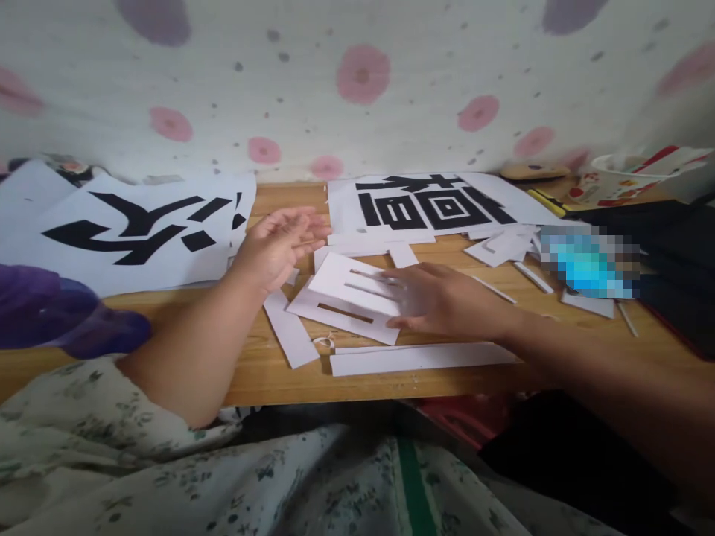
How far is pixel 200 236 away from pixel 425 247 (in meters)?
0.39

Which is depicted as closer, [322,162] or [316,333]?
[316,333]

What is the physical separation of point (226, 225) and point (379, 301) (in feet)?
1.18

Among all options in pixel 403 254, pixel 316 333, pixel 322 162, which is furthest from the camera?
pixel 322 162

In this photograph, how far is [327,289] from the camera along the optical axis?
0.24m

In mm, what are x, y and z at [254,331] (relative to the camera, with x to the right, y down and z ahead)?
(-128, 105, 283)

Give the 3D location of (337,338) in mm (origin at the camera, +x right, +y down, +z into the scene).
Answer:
(-24, 110, 277)

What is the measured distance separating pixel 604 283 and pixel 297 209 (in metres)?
0.43

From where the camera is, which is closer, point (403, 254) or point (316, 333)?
point (316, 333)

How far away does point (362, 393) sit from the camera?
0.770 feet

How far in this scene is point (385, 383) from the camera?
0.24 m

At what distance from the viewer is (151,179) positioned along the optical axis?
0.51m

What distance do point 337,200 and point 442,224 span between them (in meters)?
0.23

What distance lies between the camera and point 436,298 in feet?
0.76

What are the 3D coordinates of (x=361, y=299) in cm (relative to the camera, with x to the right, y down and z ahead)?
(0.4, 4.4, 24.7)

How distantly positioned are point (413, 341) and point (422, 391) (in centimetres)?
6.3

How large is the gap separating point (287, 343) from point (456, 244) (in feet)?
1.09

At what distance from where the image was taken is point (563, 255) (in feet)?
1.27

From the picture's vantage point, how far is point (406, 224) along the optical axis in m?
0.45

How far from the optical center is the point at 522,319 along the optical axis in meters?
0.21

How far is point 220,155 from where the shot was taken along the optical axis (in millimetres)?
489

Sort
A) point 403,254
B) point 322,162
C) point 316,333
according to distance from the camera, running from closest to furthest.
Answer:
point 316,333 → point 403,254 → point 322,162
